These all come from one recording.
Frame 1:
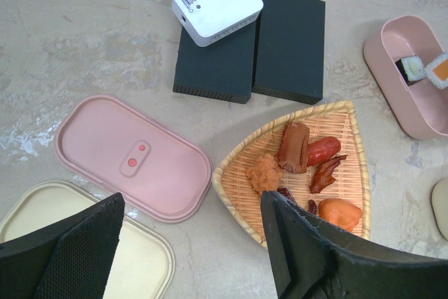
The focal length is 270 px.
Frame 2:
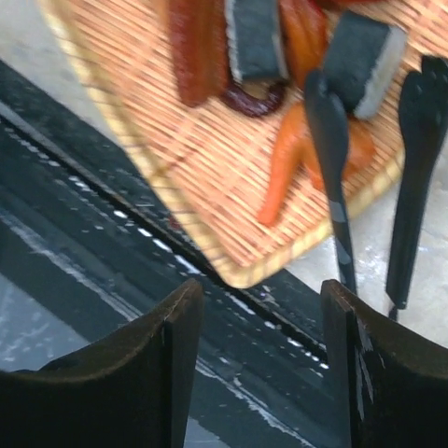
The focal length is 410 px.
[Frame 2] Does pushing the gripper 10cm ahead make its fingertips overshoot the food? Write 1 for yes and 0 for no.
1
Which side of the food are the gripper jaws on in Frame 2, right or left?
Left
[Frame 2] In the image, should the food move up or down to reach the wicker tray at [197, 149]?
Down
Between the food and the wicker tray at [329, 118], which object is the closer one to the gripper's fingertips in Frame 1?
The food
